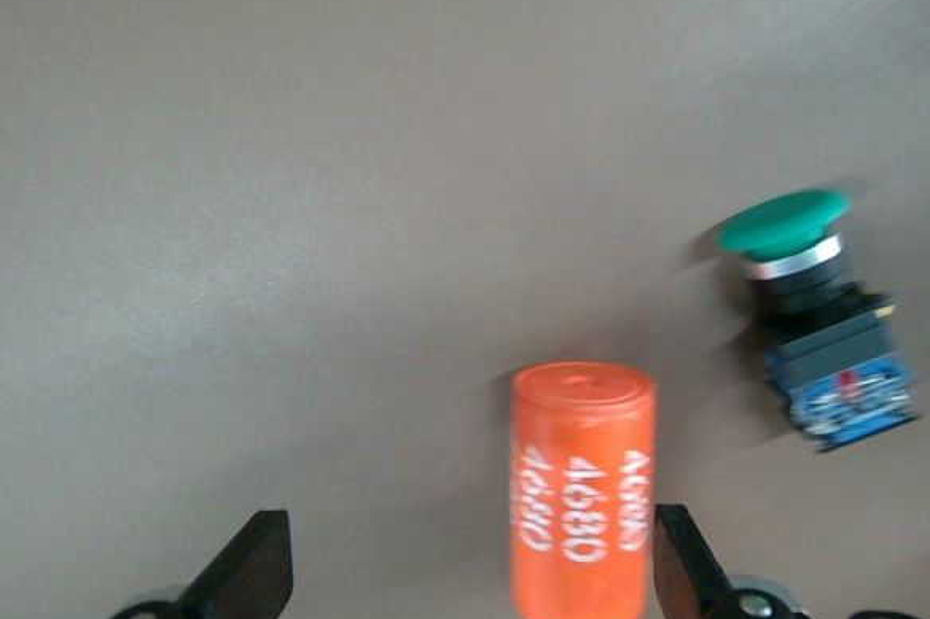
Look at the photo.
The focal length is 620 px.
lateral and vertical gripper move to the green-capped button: right 0.105 meters / up 0.050 meters
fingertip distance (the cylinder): 0.042 meters
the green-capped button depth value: 0.196 meters
